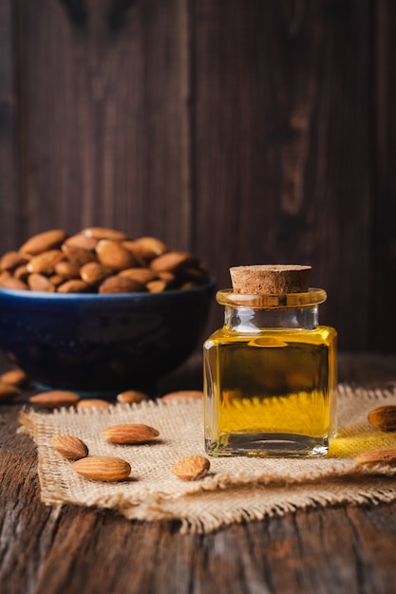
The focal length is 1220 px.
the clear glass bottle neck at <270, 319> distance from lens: 19.4 in
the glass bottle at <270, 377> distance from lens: 19.2 in
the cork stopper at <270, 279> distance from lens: 19.3 in
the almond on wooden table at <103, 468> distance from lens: 18.3 in
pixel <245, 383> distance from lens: 19.2 in
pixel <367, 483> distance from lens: 18.3 in
